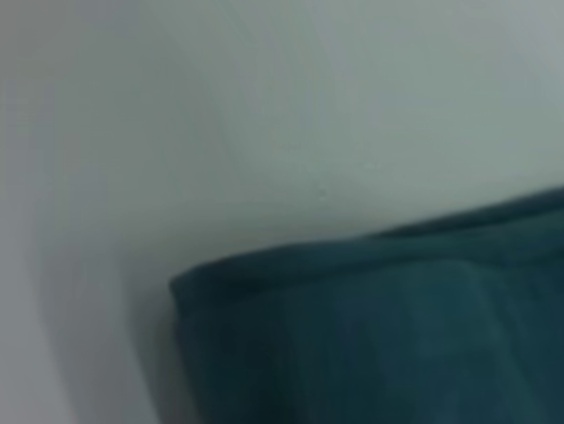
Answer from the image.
- Roughly how far is point (114, 158) from point (171, 387) in the actual scene?
- About 4.8 centimeters.
- Range to point (387, 205)?
- About 28.0 centimeters.
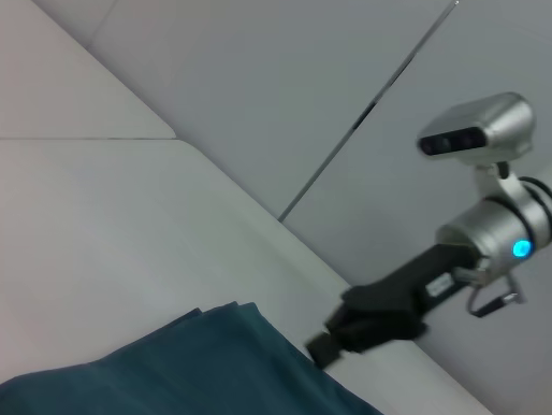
- Roughly how far is point (111, 210) from point (455, 267) in the actual scene?
- About 30.5 centimeters.
- Range to point (455, 267)?
- About 53.0 centimeters.
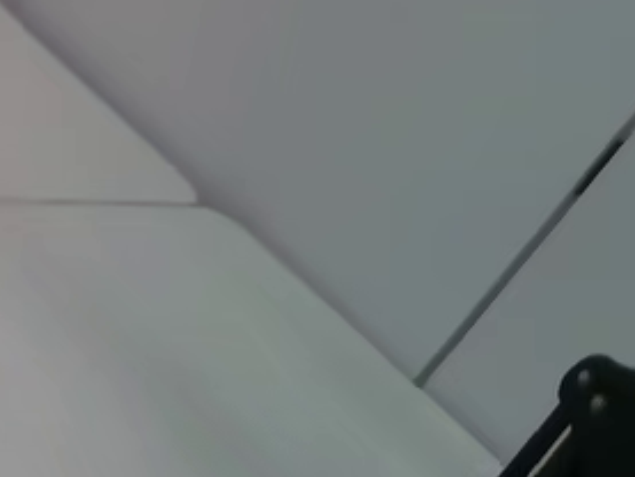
- Roughly how far is point (448, 349) from point (198, 53) in the actual scene?
- About 25.2 centimeters.
- Range to point (140, 464)?
- About 57.1 centimeters.
